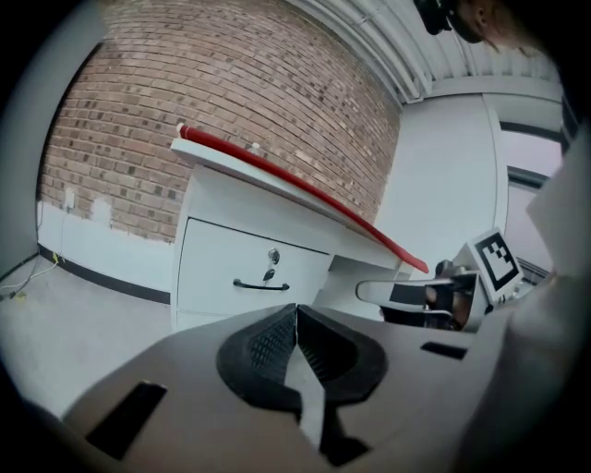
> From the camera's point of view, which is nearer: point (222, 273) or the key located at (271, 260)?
point (222, 273)
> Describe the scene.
A wide, round-edged view shows a white piece of furniture with a drawer and a red-edged top, standing near a brick wall. Gripper jaws with black textured tips fill the lower part of the view, and a black-and-white square marker is visible on the right.
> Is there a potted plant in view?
No, there isn't one.
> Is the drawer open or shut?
The drawer is shut.
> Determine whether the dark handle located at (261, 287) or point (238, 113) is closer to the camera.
dark handle located at (261, 287)
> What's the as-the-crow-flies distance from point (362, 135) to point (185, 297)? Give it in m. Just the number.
1.454
